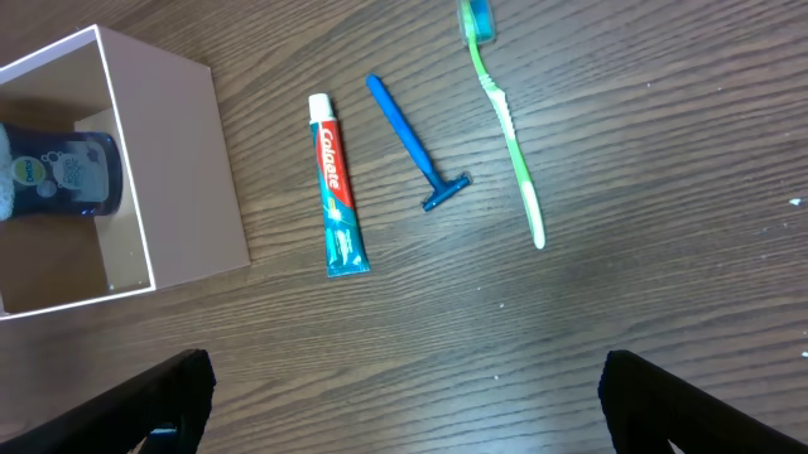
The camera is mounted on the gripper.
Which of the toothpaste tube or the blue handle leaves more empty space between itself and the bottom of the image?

The blue handle

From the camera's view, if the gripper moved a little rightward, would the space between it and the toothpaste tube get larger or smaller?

Larger

